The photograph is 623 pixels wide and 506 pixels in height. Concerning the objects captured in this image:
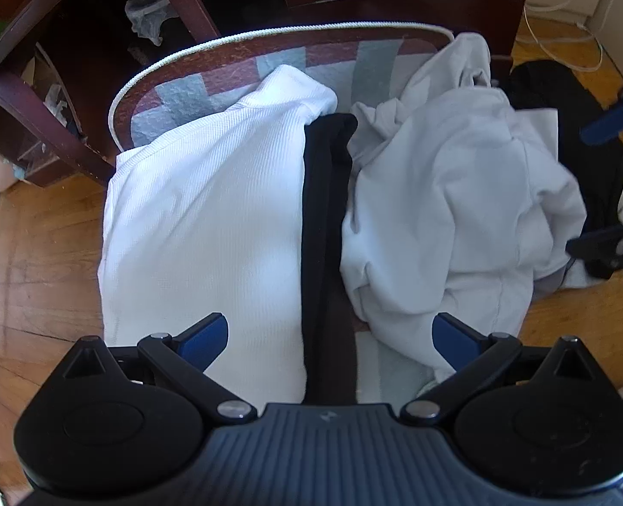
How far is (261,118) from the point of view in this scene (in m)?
0.325

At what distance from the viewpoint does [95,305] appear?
1.752ft

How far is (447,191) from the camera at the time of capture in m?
0.261

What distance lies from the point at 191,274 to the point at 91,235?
47.9 cm

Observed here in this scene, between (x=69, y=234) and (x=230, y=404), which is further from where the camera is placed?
(x=69, y=234)

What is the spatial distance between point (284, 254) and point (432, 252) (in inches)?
4.96

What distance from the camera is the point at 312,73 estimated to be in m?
0.363

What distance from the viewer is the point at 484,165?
26.0 cm

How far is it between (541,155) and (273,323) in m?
0.304

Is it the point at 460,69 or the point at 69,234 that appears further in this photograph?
the point at 69,234

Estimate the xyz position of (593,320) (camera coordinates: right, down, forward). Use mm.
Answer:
(419, 100, 333)

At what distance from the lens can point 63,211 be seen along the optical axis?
2.043 feet

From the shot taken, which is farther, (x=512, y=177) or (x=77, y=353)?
(x=512, y=177)

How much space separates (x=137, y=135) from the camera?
37.6cm

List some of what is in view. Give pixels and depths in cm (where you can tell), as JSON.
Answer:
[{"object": "wooden floor", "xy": [43, 242]}, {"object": "folded black garment", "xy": [325, 217]}, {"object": "white ribbed garment", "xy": [203, 234], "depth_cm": 28.4}]

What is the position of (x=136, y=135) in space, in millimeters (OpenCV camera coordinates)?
(-243, -162, 376)

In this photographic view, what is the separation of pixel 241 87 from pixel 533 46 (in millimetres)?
610

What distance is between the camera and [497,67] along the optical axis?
374 millimetres
